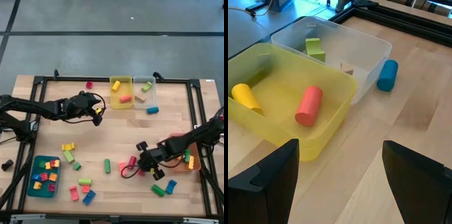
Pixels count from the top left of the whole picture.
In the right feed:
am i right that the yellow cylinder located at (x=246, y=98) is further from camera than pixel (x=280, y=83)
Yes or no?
No

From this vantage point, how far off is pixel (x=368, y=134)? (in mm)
308mm

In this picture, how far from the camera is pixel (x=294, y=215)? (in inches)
8.6in

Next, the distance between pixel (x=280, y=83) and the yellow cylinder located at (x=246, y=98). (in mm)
84mm

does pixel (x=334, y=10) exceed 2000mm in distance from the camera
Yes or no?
Yes

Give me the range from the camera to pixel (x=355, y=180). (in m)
0.257m

